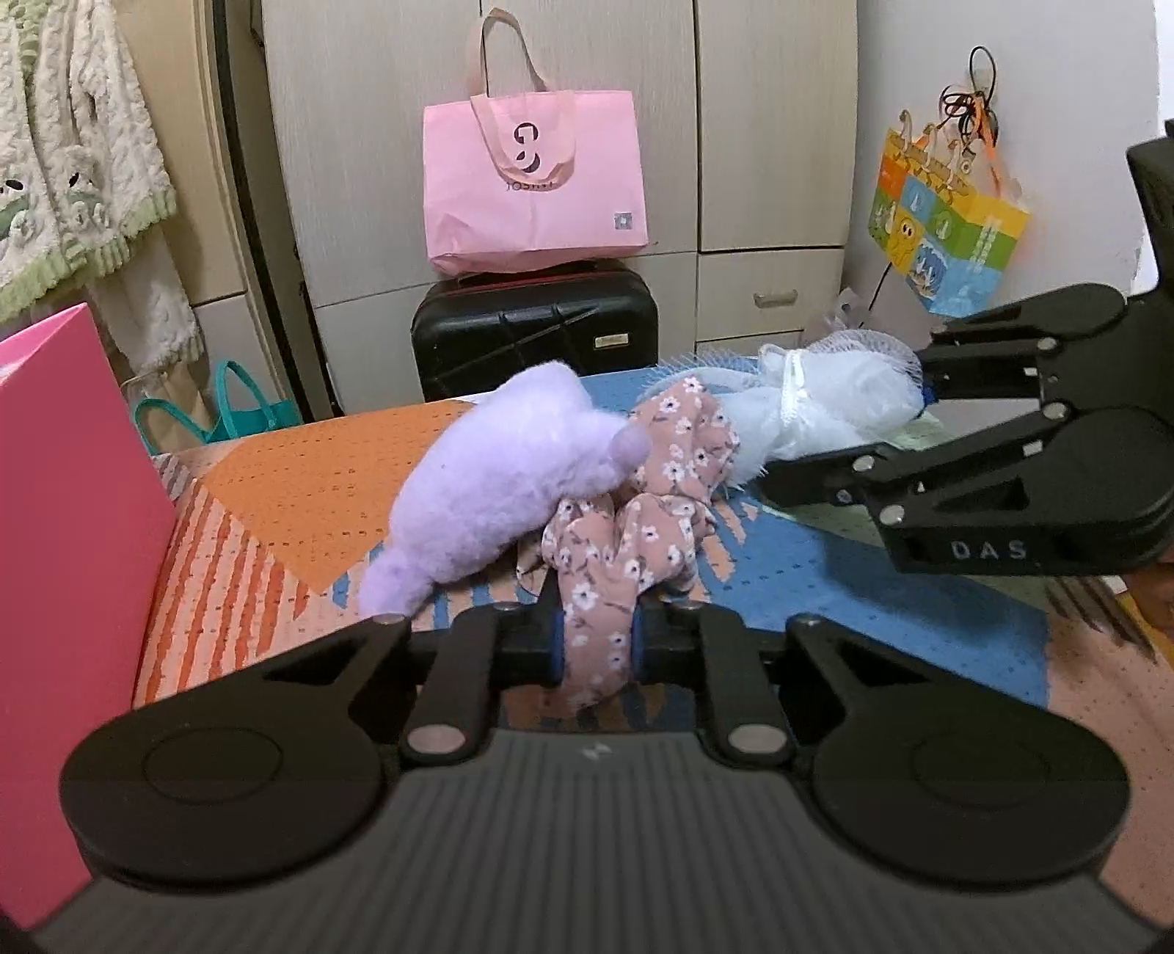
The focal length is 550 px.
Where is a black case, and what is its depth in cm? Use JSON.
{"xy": [478, 329], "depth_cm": 71.0}
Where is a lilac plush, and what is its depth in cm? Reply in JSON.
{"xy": [536, 445], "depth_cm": 13.8}
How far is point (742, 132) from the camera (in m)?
0.811
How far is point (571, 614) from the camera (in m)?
0.114
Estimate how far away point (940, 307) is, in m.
0.635
